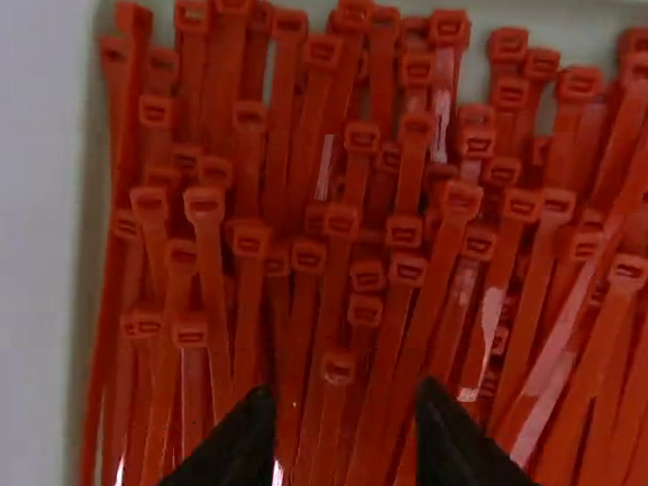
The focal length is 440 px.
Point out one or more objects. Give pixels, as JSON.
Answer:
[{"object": "red cable ties", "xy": [357, 219]}]

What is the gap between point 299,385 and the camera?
0.126 m

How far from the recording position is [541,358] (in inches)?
4.52

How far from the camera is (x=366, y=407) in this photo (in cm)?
12.3

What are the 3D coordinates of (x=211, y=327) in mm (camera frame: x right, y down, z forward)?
(-31, 23, 121)

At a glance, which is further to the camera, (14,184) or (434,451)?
(14,184)

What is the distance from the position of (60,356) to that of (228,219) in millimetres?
77

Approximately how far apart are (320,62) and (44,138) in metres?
0.086

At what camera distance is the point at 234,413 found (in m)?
0.077

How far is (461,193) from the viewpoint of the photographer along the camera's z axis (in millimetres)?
104

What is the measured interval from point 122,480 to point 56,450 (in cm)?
2.6

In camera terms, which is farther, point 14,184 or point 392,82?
point 14,184

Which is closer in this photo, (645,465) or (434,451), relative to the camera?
(434,451)

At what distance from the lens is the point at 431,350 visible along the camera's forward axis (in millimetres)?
119

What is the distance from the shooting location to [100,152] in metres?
0.128

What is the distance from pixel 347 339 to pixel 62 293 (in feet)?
0.296

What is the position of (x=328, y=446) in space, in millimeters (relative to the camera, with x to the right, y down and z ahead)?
(1, 60, 128)

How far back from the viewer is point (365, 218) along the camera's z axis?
120mm
